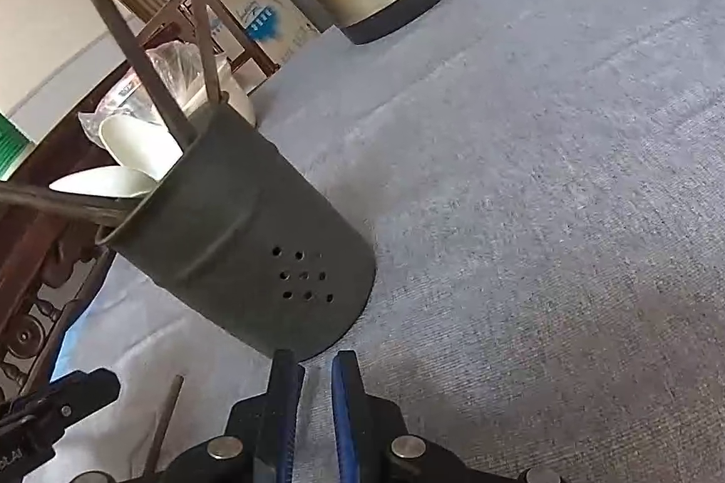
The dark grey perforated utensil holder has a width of 6.9 cm.
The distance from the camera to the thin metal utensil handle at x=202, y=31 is 14.7 cm.
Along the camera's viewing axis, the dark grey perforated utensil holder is 15.1 cm out.
